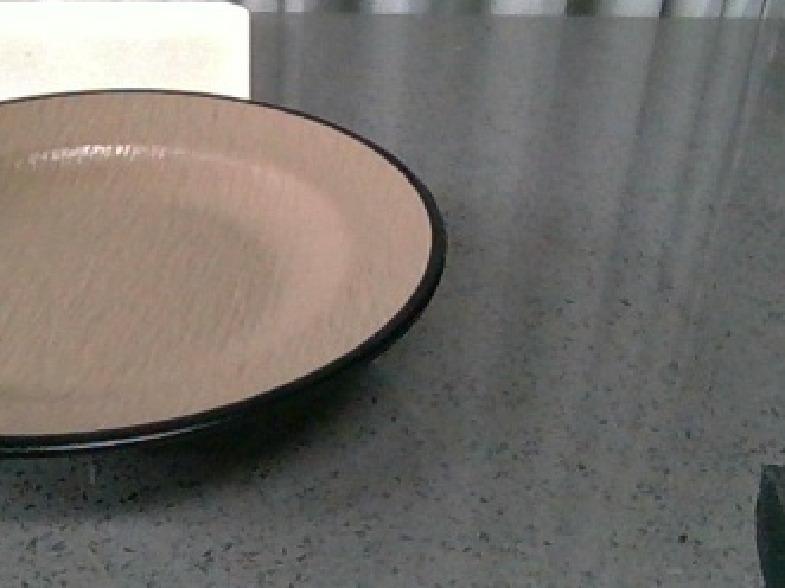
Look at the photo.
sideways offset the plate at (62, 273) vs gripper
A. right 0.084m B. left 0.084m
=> B. left 0.084m
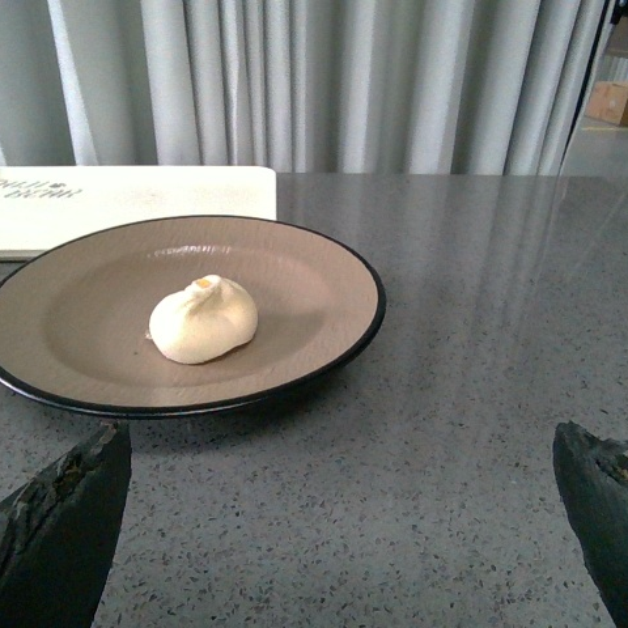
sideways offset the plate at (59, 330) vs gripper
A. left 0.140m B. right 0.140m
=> A. left 0.140m
